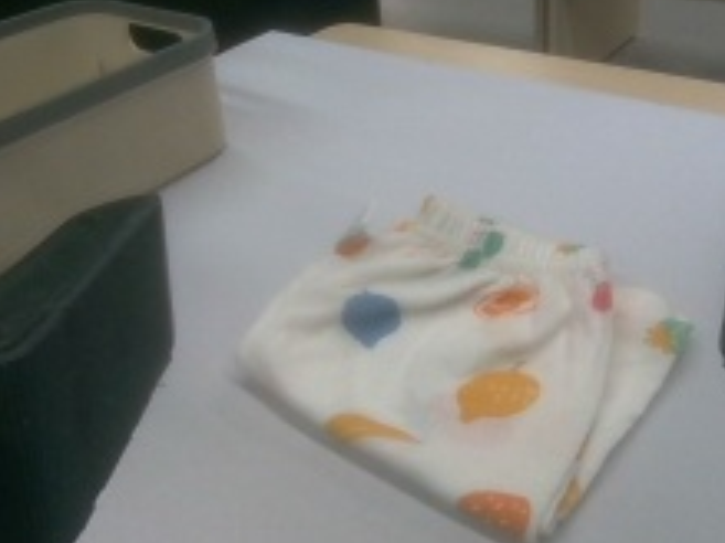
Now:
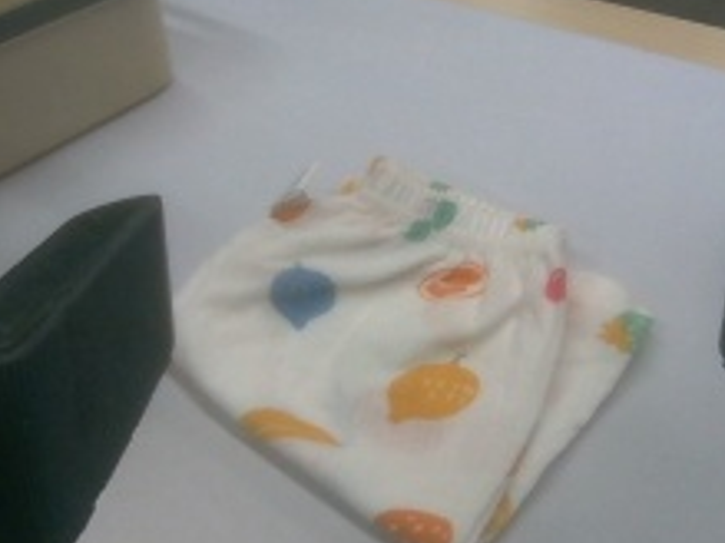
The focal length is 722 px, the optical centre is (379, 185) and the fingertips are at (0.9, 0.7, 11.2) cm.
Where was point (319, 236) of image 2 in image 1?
[381, 267]
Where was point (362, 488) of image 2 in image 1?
[442, 476]
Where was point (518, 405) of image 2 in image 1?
[577, 402]
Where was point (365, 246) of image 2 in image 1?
[424, 274]
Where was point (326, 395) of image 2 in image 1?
[400, 401]
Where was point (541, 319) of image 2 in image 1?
[591, 328]
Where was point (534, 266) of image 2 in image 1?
[580, 282]
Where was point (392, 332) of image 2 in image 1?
[455, 346]
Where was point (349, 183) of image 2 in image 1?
[403, 223]
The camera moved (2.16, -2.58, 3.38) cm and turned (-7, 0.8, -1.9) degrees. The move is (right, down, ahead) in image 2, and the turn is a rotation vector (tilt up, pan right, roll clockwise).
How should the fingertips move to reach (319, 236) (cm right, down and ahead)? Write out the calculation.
Same point in image 1: (381, 267)
Lens distortion: small
Corrected for the turn = (381, 267) rotated by (7, -0.8, 1.9) degrees = (370, 178)
Disparity in y = 178 - 236 = -58 px
Pixels from centre = 178 - 185 = -7 px
Depth = (focal length · move down - pixels from centre · move ahead) / disparity = (722 · (-2.58) - (-7) · 3.38) / (-58) = (-1862.76 - (-23.66)) / (-58) = -1839.1 / (-58) = 31.7 cm
Right of the camera = (x - centre x) · depth / focal length = (319 - 379) · 31.7 / 722 = -2.6 cm
Down from the camera = (y - centre y) · depth / focal length = (236 - 185) · 31.7 / 722 = 2.2 cm
From the fingertips = (right, down, depth) - fingertips = (-2.6, 2.2, 31.7) - (0.9, 0.7, 11.2) = (-3.5, 1.5, 20.5) cm
Between the fingers? no
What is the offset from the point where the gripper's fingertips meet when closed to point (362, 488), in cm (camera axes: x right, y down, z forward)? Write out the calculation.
Same point in image 1: (442, 476)
Lens distortion: small
Corrected for the turn = (442, 476) rotated by (7, -0.8, 1.9) degrees = (422, 379)
Disparity in y = 379 - 488 = -109 px
Pixels from centre = 379 - 185 = 194 px
Depth = (focal length · move down - pixels from centre · move ahead) / disparity = (722 · (-2.58) - 194 · 3.38) / (-109) = (-1862.76 - 655.72) / (-109) = -2518.48 / (-109) = 23.1 cm
Right of the camera = (x - centre x) · depth / focal length = (362 - 379) · 23.1 / 722 = -0.5 cm
Down from the camera = (y - centre y) · depth / focal length = (488 - 185) · 23.1 / 722 = 9.7 cm
From the fingertips = (right, down, depth) - fingertips = (-0.5, 9.7, 23.1) - (0.9, 0.7, 11.2) = (-1.4, 9.0, 11.9) cm
Between the fingers? no
